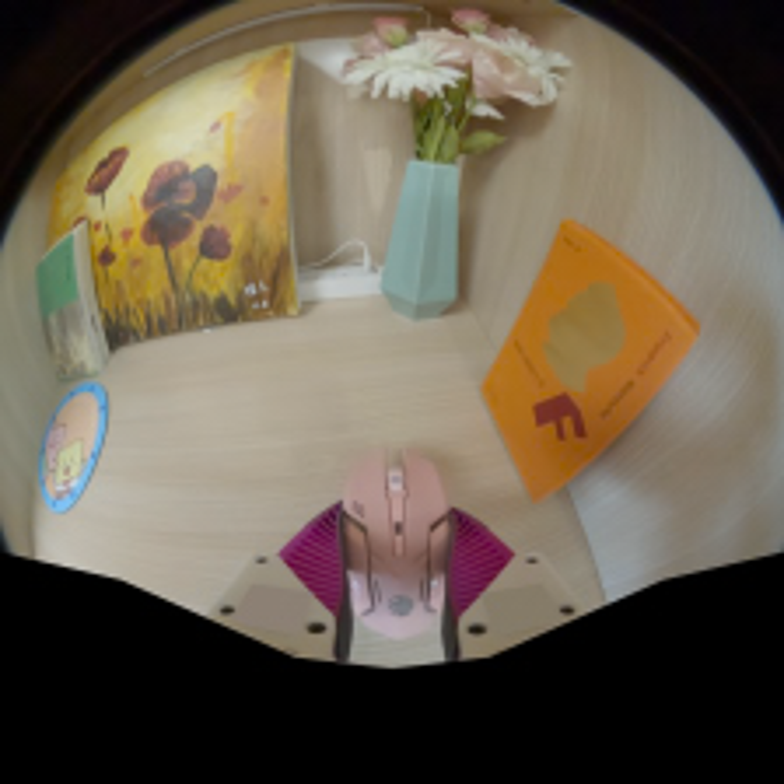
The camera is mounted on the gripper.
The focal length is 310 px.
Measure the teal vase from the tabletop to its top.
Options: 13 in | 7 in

7 in

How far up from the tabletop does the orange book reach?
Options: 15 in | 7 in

7 in

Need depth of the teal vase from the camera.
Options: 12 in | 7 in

12 in

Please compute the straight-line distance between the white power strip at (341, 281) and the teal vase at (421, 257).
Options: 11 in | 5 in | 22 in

5 in

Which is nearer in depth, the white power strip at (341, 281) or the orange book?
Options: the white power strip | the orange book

the orange book

